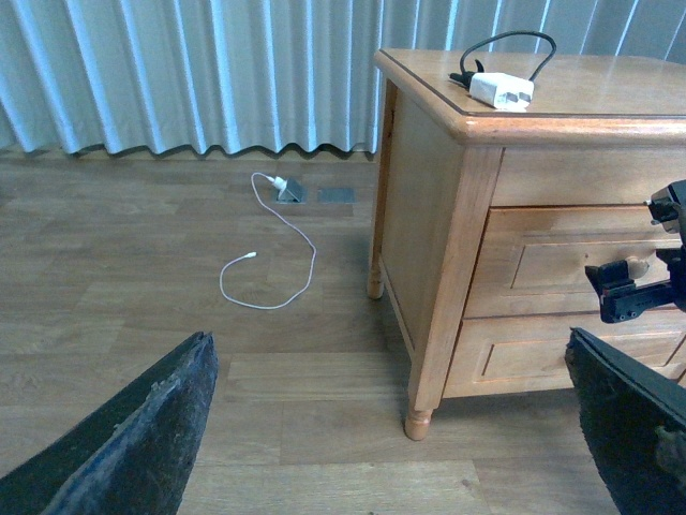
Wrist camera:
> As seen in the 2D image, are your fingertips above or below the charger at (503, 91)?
below
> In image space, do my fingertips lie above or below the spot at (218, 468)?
above
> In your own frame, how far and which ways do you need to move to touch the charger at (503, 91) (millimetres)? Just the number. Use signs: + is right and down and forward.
134, -13, 325
